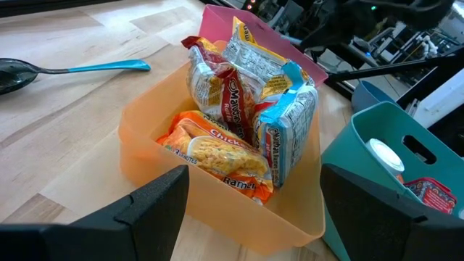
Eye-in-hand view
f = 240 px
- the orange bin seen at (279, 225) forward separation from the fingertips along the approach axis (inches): 2
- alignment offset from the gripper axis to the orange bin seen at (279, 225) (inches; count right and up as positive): (1, -3)
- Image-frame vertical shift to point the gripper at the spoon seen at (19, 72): up
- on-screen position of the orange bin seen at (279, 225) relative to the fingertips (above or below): below
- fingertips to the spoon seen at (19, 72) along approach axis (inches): 5
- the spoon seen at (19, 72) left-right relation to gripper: left
